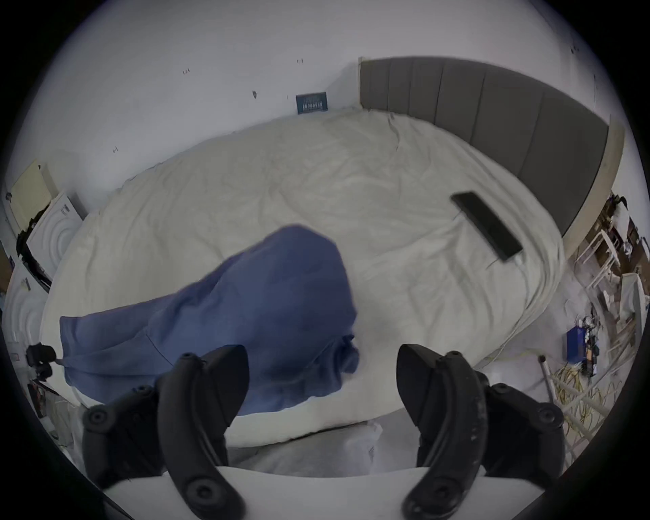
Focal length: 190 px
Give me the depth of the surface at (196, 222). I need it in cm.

Its depth is about 30.0 centimetres.

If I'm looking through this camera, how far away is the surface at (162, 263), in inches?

The surface at (162, 263) sits about 9.8 inches away.

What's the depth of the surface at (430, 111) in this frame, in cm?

Roughly 42.7 centimetres from the viewpoint.

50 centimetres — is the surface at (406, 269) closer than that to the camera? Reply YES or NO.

YES.

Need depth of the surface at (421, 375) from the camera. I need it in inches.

That's 3.0 inches.

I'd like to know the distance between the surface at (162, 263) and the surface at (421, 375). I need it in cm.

Roughly 37.0 centimetres.

